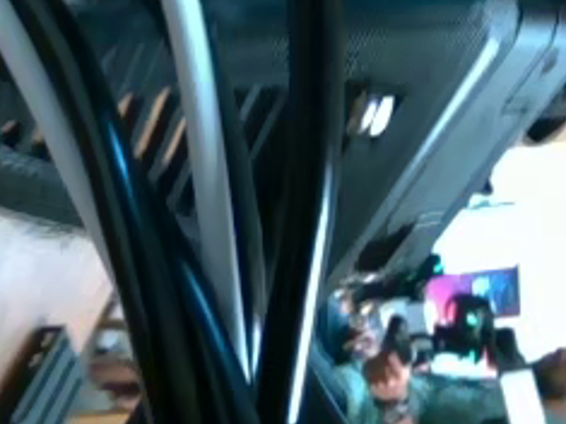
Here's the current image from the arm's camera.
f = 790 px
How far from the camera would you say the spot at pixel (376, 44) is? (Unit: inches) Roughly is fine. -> 4 inches
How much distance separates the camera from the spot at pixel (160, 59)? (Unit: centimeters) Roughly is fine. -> 9 centimeters
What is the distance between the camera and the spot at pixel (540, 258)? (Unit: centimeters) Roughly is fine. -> 298 centimeters
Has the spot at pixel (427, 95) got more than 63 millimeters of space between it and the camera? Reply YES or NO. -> YES
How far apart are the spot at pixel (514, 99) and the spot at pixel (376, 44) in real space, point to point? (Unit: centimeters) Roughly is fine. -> 4 centimeters
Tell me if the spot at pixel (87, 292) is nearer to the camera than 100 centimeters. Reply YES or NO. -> YES
